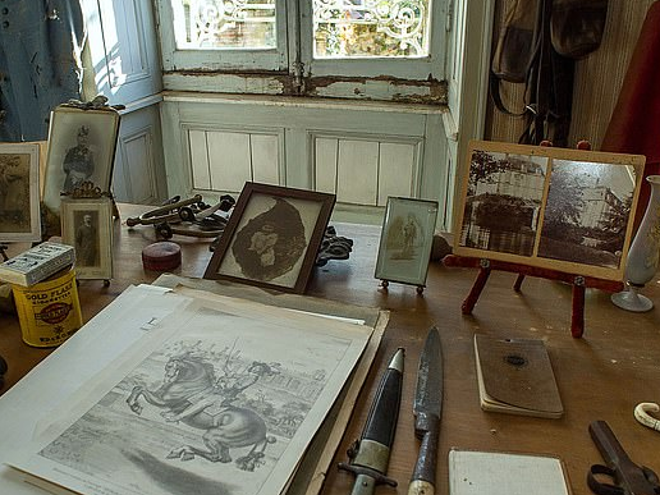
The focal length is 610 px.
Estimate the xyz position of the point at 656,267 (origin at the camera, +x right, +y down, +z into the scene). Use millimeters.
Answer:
(527, 36, 1062)

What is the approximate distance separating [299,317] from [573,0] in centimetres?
146

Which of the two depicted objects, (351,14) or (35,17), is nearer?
(35,17)

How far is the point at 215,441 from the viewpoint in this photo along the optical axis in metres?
0.69

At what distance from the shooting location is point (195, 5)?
2981 mm

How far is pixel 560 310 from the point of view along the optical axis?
3.39 feet

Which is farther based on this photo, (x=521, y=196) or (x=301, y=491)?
(x=521, y=196)

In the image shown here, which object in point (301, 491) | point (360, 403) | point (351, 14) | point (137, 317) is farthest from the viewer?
point (351, 14)

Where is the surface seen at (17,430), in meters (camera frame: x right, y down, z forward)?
(-0.38, 0.22, 0.70)

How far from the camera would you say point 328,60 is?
289cm

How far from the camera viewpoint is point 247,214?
1.08 m

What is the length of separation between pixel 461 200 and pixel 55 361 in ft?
2.16

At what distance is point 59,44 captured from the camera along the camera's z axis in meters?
2.39

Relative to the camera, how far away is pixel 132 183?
9.80ft

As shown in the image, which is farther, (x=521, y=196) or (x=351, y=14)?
(x=351, y=14)

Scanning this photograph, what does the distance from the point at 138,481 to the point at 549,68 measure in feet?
5.85

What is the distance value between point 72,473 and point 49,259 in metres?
0.37

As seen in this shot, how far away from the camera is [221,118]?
10.2 ft

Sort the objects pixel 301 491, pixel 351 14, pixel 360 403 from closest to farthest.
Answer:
pixel 301 491, pixel 360 403, pixel 351 14

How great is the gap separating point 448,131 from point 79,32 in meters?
1.56

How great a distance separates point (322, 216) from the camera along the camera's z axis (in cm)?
106

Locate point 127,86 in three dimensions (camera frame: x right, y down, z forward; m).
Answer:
(-0.96, -0.76, 2.86)

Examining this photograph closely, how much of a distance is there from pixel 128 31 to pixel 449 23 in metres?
1.45
